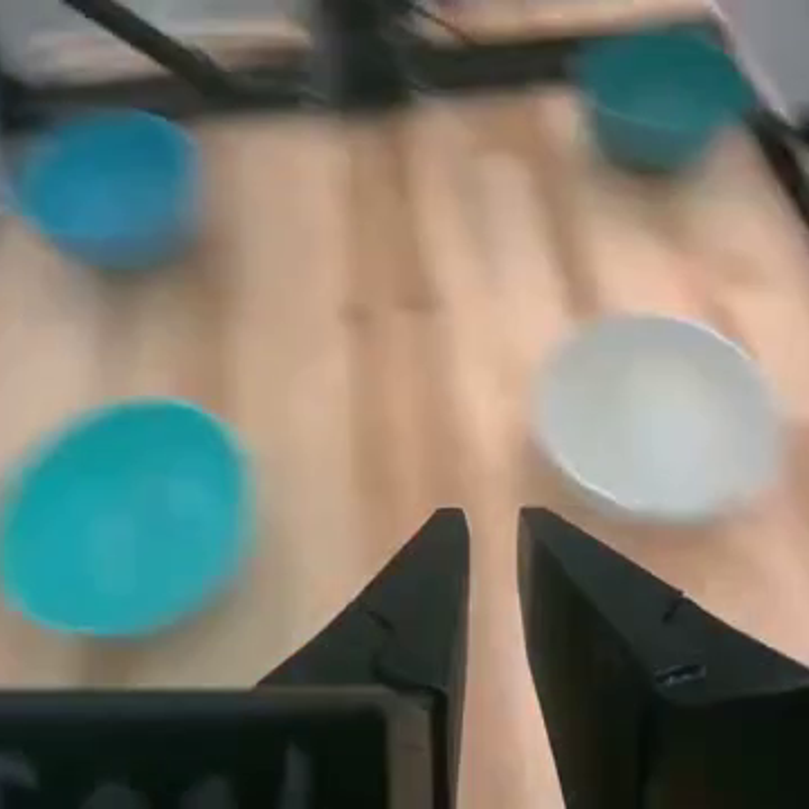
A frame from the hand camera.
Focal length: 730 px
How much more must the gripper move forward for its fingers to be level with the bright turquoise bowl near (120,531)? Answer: 0.314 meters forward.
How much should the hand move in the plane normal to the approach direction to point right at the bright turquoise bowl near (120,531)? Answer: You'd move 0.203 meters left and 0.182 meters down.
